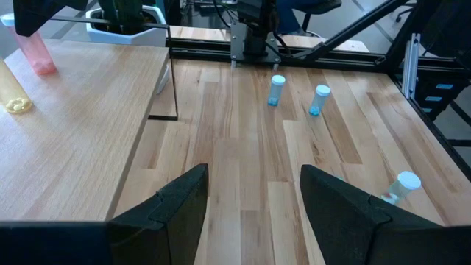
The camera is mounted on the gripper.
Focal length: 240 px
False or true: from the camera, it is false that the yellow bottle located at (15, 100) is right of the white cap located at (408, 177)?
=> true
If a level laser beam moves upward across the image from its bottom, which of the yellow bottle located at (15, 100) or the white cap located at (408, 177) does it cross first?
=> the white cap
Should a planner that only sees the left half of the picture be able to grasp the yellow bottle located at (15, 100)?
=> yes
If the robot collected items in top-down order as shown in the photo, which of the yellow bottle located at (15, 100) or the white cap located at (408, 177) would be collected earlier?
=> the yellow bottle
